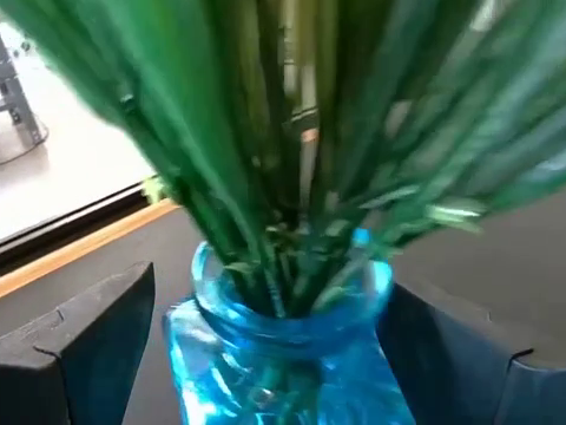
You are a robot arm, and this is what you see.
Tell me the distance from the camera to the blue vase at pixel 268,371. Roughly is fine. Reply in plain English.
Answer:
It's 0.10 metres away.
According to the camera on the gripper, do we move up or down to point at the blue vase at pixel 268,371? Reply in plain English.
Answer:
Looks like down.
